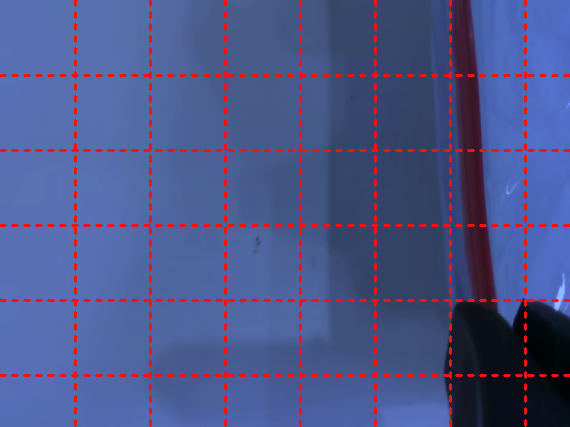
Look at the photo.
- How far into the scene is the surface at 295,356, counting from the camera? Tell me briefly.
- Looks like 10.1 inches.
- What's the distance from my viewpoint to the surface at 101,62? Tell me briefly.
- Estimated at 11.3 inches.
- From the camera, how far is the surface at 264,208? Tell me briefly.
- The camera is 10.8 inches from the surface at 264,208.
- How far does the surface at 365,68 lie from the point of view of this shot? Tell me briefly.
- It's about 11.7 inches away.
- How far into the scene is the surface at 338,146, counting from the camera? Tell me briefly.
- Looks like 11.2 inches.
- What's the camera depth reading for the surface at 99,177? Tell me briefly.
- Roughly 10.7 inches from the viewpoint.
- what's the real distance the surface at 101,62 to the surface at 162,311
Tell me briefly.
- About 5.3 inches.
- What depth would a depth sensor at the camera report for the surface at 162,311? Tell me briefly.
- It's 10.2 inches away.
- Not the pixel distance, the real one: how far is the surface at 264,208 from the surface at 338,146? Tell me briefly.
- 2.0 inches or so.
